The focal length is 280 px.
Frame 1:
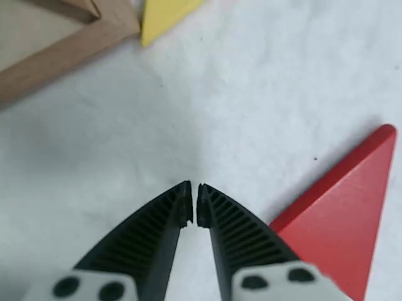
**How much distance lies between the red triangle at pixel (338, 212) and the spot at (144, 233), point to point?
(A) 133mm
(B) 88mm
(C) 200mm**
(B) 88mm

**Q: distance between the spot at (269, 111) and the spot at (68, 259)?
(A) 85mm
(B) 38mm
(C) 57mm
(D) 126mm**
(D) 126mm

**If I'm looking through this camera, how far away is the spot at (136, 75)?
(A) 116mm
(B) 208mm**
(A) 116mm

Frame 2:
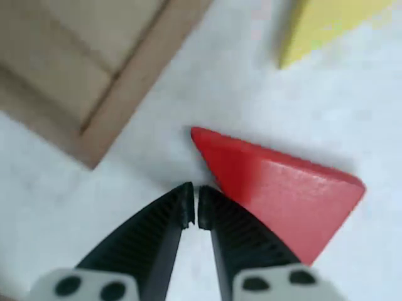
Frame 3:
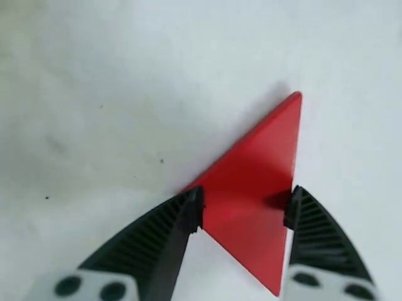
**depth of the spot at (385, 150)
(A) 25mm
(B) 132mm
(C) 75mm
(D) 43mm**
(B) 132mm

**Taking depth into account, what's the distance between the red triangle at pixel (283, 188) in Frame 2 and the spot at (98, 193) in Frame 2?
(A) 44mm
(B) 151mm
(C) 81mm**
(C) 81mm

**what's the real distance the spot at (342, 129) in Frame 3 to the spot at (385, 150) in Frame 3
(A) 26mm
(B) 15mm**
(A) 26mm

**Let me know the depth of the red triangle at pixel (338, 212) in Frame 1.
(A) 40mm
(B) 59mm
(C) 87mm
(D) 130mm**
(D) 130mm

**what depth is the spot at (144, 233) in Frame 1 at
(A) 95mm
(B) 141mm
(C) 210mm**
(A) 95mm

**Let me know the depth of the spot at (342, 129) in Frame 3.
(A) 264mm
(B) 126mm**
(B) 126mm

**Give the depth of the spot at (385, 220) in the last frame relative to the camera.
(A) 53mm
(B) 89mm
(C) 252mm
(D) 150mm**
(D) 150mm

